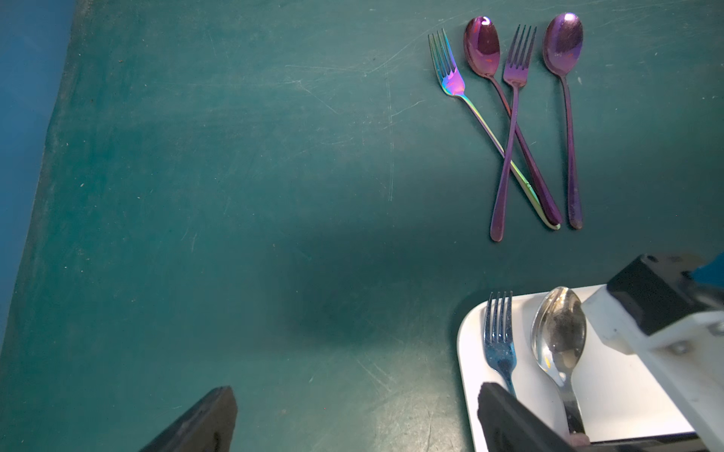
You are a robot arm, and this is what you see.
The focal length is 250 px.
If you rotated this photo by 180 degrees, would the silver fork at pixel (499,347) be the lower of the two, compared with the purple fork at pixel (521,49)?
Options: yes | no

no

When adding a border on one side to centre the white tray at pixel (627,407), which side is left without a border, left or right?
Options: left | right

left

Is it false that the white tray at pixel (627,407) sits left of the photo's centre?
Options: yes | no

yes

